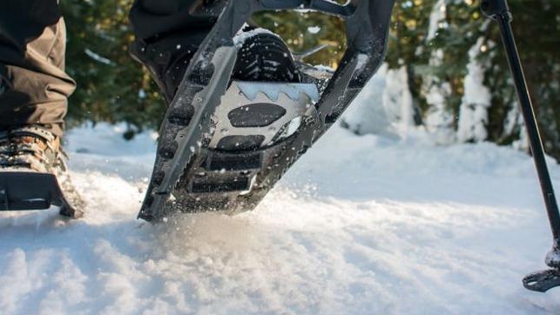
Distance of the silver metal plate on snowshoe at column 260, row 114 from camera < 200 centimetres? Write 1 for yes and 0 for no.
1

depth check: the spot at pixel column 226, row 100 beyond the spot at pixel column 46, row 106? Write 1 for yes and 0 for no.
0

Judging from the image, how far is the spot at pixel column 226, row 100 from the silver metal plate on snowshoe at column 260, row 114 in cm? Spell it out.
seven centimetres

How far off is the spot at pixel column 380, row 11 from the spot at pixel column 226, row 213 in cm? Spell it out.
forty-eight centimetres

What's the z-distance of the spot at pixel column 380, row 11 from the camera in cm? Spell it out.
eighty-seven centimetres

